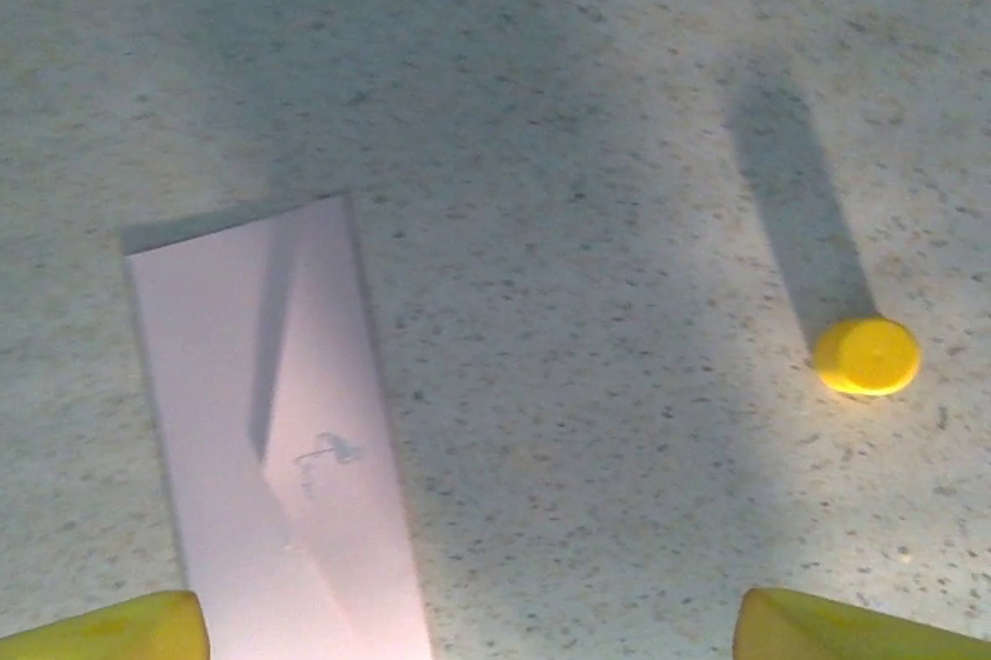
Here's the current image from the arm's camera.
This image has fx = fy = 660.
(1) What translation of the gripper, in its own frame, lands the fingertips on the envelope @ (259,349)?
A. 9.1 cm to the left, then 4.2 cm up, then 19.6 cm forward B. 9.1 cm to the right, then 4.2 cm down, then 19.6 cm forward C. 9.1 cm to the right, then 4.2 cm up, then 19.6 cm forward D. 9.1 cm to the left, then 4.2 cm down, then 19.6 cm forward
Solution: D
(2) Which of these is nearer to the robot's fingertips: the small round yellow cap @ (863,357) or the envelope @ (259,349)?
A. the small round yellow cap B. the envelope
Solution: A
